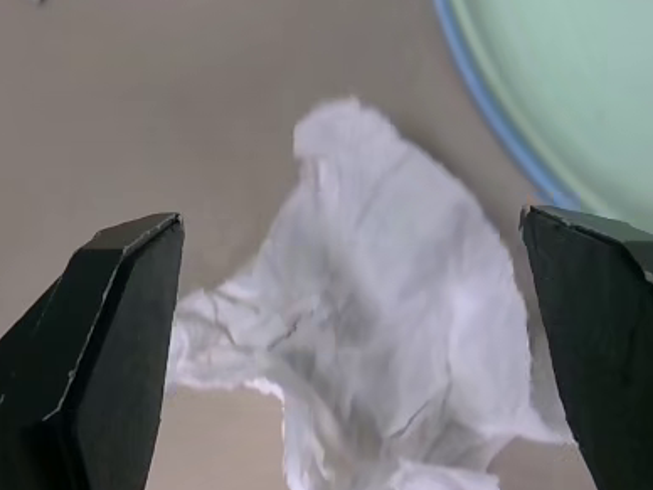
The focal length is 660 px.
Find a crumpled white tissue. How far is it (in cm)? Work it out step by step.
Location: (371, 315)
Endpoints: (282, 440), (494, 226)
Apparent span = √((494 − 282)² + (440 − 226)²) = 301 px
Actual span ≈ 6.3 cm
Distance from the camera = focal length × actual span / apparent span = 660 × 6.3 / 301 = 13.8 cm
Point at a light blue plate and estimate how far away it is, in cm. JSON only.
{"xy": [478, 88], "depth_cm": 15.5}
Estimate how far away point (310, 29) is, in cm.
16.7
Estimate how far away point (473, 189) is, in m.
0.16
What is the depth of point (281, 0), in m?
0.17
